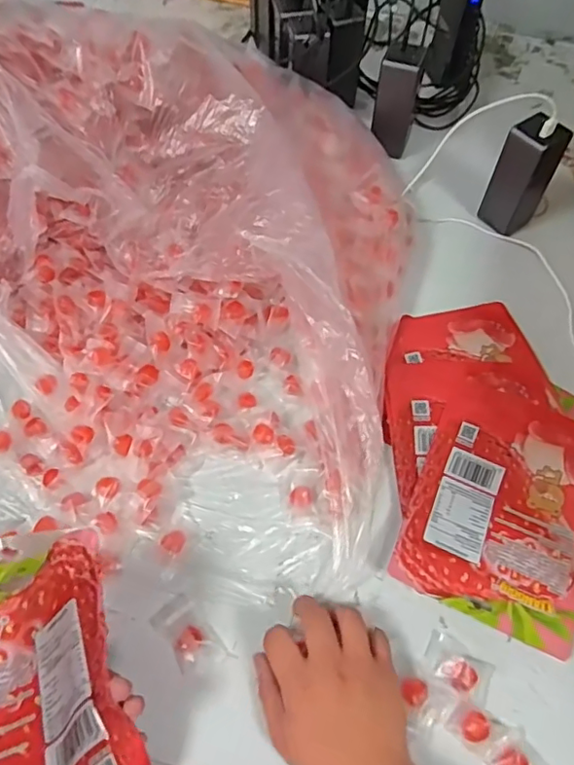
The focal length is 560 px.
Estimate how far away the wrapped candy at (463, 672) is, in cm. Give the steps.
Edges: (426, 646), (489, 686)
Real span ~ 5.9 cm
Span in pixels = sqrt((489 - 426)**2 + (686 - 646)**2) = 75 px
Depth = focal length * real span / span in pixels = 560 * 5.9 / 75 = 44.1 cm
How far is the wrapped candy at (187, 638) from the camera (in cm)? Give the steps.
Edges: (165, 603), (214, 667)
Real span ~ 6.6 cm
Span in pixels = sqrt((214 - 165)**2 + (667 - 603)**2) = 81 px
Depth = focal length * real span / span in pixels = 560 * 6.6 / 81 = 45.6 cm
